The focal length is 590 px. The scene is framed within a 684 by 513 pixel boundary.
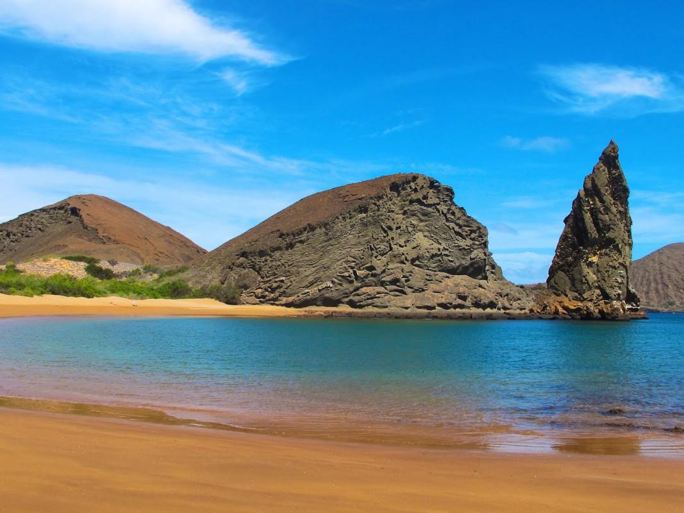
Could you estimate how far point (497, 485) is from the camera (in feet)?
22.4

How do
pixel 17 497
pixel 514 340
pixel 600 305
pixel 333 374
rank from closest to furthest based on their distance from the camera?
pixel 17 497
pixel 333 374
pixel 514 340
pixel 600 305

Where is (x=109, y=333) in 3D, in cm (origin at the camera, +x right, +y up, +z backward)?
(-1246, -412, -3139)

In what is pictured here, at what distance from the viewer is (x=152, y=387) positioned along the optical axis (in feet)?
48.4

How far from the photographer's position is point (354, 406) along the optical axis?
1332cm

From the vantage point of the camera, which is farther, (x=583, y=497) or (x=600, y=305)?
(x=600, y=305)

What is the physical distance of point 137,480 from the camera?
19.9ft

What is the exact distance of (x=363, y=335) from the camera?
38301mm

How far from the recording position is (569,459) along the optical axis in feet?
28.4

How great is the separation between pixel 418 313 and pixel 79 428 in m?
59.8

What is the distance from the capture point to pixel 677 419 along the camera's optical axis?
12.7 meters

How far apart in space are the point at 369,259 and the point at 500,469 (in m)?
63.4

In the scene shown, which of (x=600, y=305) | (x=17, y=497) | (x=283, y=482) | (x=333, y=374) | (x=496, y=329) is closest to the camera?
(x=17, y=497)

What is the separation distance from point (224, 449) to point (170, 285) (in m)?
72.2

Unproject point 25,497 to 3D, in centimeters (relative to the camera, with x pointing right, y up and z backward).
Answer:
(-288, -219, -532)

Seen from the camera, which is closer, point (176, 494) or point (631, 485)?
point (176, 494)

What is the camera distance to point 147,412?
1139cm

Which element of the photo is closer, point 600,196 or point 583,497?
point 583,497

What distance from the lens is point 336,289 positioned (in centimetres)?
6981

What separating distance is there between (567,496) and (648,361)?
22465 mm

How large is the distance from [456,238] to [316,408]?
6565cm

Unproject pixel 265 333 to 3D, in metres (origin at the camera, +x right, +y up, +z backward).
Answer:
(-4.80, -4.83, -36.63)

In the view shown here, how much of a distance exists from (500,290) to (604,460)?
6991cm
